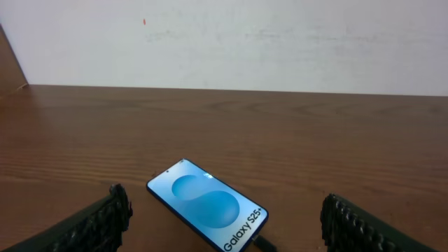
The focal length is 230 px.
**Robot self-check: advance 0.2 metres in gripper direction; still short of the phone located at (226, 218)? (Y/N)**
N.

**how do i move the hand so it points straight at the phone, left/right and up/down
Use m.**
right 0.001 and down 0.143

